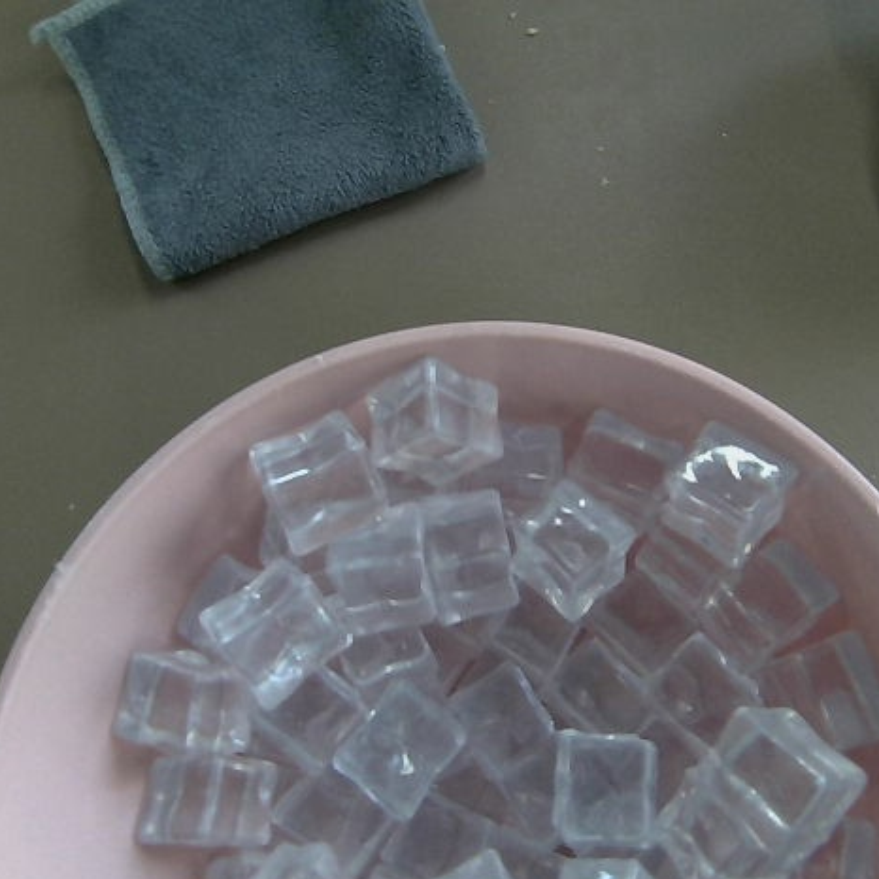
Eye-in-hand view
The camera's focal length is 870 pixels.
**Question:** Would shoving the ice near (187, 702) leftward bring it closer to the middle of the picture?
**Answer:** no

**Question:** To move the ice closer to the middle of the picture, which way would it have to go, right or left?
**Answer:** right

